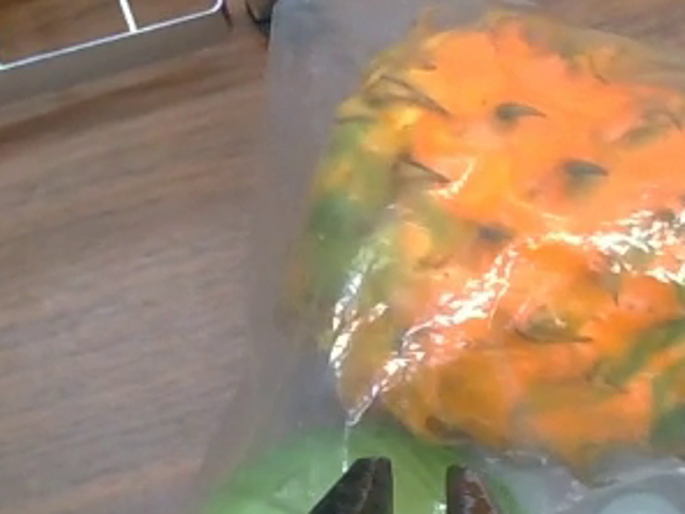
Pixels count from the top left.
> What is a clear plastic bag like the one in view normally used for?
It is normally used for holding and storing things while keeping them visible.
> What is the distance between the camera and the spot at (524, 260)? [inches]
Depth: 7 inches.
> Distance of the surface at (230, 431) from the lens? [inches]
11 inches, roughly.
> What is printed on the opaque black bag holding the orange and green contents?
The bag isn't opaque black; it is clear plastic, so the contents show through.
> Can you tell how far the surface at (93, 103) is from the camera? [inches]
I'd estimate 11 inches.
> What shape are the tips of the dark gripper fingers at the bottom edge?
Tapered and narrow
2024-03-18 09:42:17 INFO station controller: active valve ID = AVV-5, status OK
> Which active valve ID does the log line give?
AVV-5
> Say how far the surface at (65, 316) is from the spot at (524, 260). [inches]
Around 6 inches, point to point.
